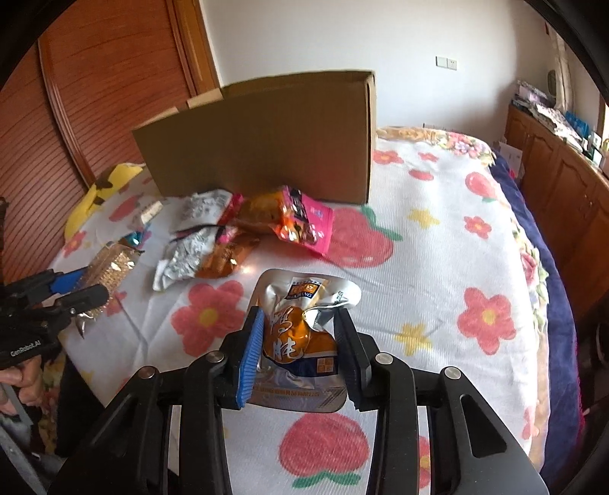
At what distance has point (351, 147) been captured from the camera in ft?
0.613

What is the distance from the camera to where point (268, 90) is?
0.164m

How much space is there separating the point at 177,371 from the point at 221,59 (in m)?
2.380

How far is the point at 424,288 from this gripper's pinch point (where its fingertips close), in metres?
0.097

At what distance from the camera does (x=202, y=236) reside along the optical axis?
0.208 metres

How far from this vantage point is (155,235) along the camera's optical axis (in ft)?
0.823

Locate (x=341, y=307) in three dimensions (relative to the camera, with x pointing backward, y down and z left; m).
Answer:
(-0.120, 0.029, -0.023)

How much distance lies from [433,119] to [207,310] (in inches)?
80.66

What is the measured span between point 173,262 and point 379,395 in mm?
186

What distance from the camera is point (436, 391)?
60 millimetres

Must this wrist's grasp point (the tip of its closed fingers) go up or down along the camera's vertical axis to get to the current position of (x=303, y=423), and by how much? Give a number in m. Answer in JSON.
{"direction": "down", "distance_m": 0.061}

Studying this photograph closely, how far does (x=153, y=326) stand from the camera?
16.3cm

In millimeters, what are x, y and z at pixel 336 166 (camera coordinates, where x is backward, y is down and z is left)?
(-206, -79, -35)

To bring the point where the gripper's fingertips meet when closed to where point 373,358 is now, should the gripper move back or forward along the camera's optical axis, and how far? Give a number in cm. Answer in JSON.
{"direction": "back", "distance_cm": 5.5}

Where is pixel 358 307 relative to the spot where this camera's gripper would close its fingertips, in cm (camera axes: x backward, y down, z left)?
(-2.5, 0.1, -4.0)

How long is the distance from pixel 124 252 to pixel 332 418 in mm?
205

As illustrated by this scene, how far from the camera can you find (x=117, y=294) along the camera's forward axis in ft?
0.627

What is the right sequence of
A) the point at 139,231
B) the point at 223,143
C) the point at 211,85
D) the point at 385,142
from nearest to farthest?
the point at 223,143
the point at 139,231
the point at 385,142
the point at 211,85

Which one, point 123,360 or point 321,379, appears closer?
point 321,379

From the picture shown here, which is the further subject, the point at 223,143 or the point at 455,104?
the point at 455,104

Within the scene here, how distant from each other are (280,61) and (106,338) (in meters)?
2.098

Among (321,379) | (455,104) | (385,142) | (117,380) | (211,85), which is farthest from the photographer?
(211,85)

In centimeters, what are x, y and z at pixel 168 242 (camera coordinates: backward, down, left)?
(-23.7, -1.1, 14.8)

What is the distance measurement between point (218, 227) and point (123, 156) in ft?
2.760

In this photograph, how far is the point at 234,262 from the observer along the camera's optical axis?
0.186 m

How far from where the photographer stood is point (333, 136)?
18.3 centimetres

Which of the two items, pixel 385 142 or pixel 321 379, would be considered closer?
pixel 321 379
